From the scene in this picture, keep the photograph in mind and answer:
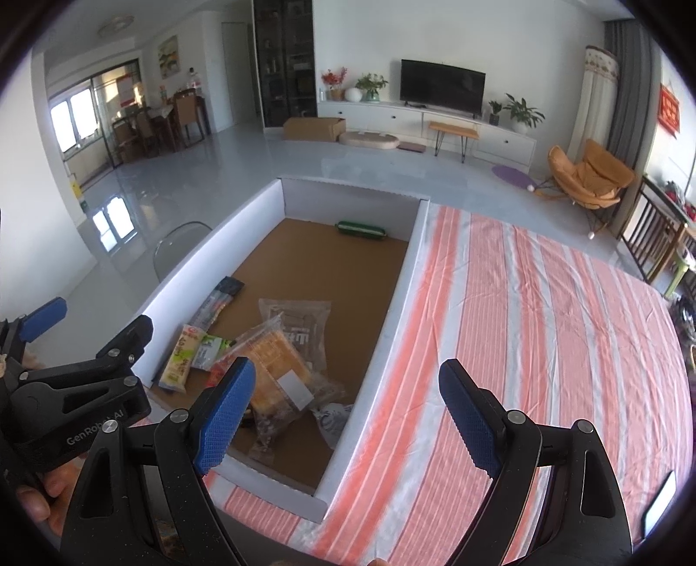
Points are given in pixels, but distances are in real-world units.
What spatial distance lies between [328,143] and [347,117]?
40.2cm

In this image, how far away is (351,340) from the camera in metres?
0.357

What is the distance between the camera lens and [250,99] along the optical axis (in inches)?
141.00

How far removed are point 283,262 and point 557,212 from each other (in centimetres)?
230.1

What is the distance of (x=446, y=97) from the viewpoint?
208.9 cm

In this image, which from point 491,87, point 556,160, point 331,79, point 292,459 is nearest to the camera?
point 292,459

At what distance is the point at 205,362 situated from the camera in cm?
31.7

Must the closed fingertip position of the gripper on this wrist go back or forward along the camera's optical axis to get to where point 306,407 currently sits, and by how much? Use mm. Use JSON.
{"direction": "forward", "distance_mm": 135}

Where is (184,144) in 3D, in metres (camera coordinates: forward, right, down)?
(3.055, -2.374, -2.121)

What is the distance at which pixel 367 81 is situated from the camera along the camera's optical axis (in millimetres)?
2250

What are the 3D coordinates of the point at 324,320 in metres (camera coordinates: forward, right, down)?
(0.370, -0.027, 0.046)

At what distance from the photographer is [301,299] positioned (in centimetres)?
40.7

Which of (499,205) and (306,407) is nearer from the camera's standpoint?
(306,407)

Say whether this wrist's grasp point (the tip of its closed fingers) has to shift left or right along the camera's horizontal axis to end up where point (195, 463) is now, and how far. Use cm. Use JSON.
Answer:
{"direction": "left", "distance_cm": 4.5}

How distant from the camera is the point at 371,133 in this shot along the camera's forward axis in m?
2.529

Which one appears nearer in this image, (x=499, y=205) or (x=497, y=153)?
(x=499, y=205)

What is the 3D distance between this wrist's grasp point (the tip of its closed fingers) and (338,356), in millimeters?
219

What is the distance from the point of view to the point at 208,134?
3.396 meters

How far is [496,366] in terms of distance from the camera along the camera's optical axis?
31.9 centimetres

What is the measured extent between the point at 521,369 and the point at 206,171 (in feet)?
9.675

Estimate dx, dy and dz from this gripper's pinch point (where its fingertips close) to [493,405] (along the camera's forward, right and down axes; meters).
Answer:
(-0.051, 0.052, 0.006)

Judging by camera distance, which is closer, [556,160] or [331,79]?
[556,160]

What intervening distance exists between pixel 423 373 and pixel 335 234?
312 millimetres

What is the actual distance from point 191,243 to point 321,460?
767 millimetres

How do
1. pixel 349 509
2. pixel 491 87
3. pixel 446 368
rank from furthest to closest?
pixel 491 87
pixel 349 509
pixel 446 368

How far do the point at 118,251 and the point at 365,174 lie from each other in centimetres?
209.7

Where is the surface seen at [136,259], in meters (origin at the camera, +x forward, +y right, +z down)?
(1.475, -1.468, -0.194)
